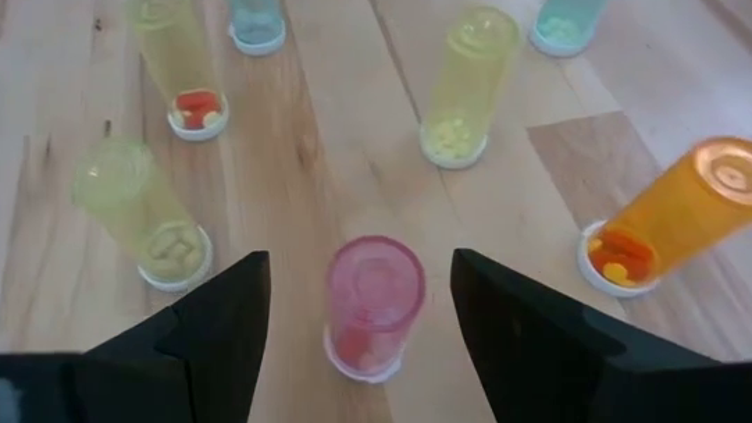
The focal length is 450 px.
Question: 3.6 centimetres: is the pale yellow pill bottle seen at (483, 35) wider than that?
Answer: No

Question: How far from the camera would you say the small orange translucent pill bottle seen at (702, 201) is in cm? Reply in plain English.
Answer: The small orange translucent pill bottle seen at (702, 201) sits 11.3 centimetres from the camera.

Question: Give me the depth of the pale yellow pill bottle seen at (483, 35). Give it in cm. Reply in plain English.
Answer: From the viewpoint of this photo, the pale yellow pill bottle seen at (483, 35) is 14.1 centimetres away.

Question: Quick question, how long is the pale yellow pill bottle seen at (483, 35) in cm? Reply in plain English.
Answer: The estimated length of the pale yellow pill bottle seen at (483, 35) is 6.2 centimetres.

